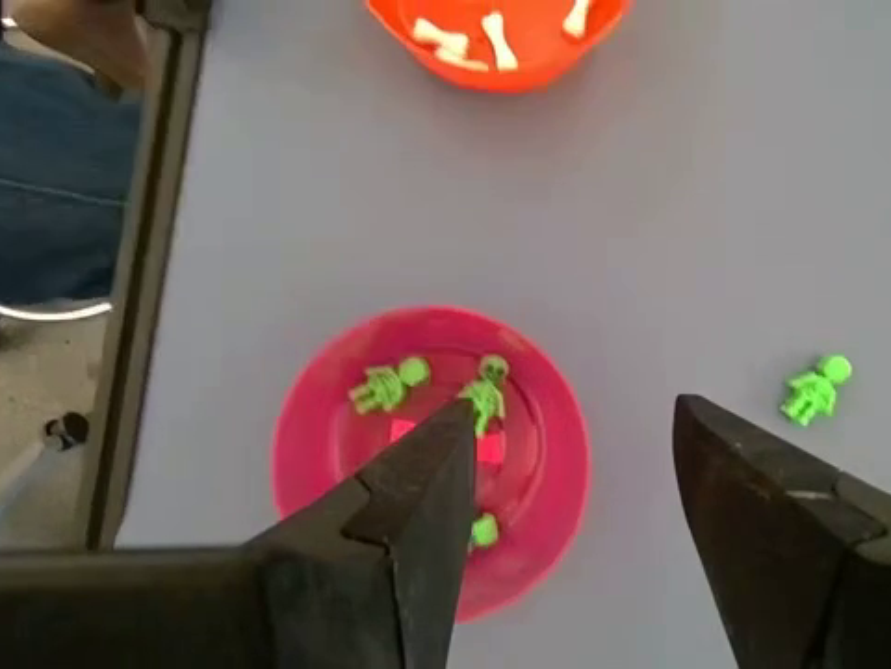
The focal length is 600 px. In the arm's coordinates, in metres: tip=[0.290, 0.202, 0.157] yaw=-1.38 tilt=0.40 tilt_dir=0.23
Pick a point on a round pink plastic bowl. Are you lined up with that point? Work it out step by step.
Round pink plastic bowl: pixel (546, 437)
Where the gripper would land: (546, 394)
Offset right in the image ≈ 0.000 m
Offset up in the image ≈ -0.020 m
Image right, in the arm's axes = (cos(yaw), sin(yaw)) = (cos(-1.38), sin(-1.38)) = (0.190, -0.982)
Image up, in the arm's axes = (-sin(yaw), cos(yaw)) = (0.982, 0.190)
Move = offset right × image right + offset up × image up = 0.000 × (0.190, -0.982) + (-0.020) × (0.982, 0.190) = (-0.020, -0.004) m
Goal = tip + move = (0.290, 0.202) + (-0.020, -0.004) = (0.270, 0.198) m
Distance to move = √((-0.020)² + (-0.004)²) = 0.02040 m
Lined up (within 0.02 m)? 0.02040 ≥ 0.02, so no
